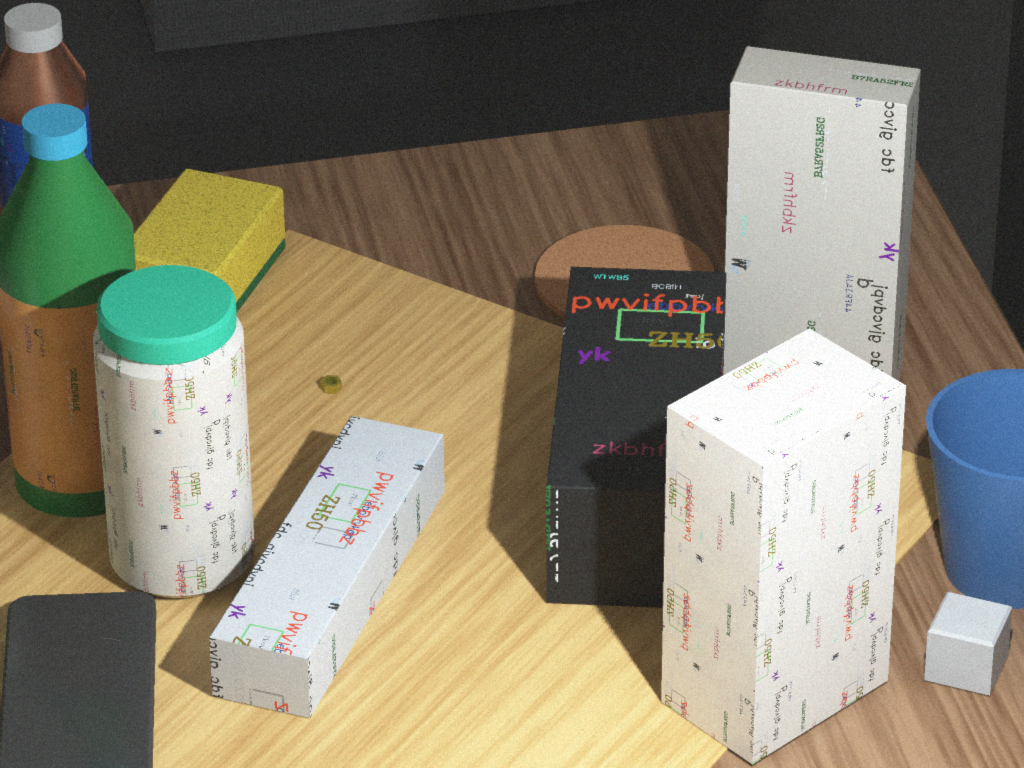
**Question:** At what distance from the camera does the surface at (137, 225) appear?
**Answer:** 7.5 feet, roughly.

**Question:** 10 feet: is the jar located at (174, 431) farther than that from the camera? Yes or no?
**Answer:** no

**Question:** Distance between the cube located at (968, 643) and the box located at (819, 204) please
**Answer:** ~0.9 feet

**Question:** What distance separates the box located at (819, 204) from the camera?
**Answer:** Somewhere near 6.8 feet.

**Question:** Please give distance of the surface at (75, 166) from the jar located at (174, 431).
**Answer:** My estimate is 0.5 feet.

**Question:** What's the range from the camera to the surface at (75, 166)?
**Answer:** 6.5 feet.

